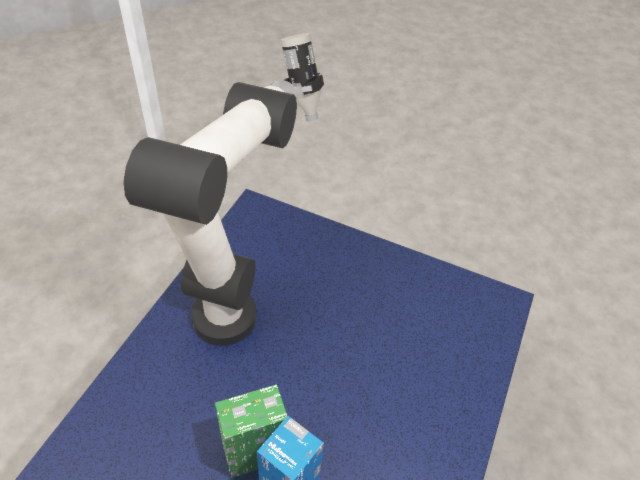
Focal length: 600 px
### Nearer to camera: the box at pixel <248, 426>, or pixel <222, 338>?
box at pixel <248, 426>

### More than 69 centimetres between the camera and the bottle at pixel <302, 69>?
yes

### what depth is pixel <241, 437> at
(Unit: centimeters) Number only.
92

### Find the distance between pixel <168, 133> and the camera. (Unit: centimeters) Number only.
255

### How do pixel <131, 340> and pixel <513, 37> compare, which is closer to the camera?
pixel <131, 340>

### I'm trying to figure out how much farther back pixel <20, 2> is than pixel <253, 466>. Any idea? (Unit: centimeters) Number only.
186

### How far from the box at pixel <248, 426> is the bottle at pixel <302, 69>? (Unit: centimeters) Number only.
78

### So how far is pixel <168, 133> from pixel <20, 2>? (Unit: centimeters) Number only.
110

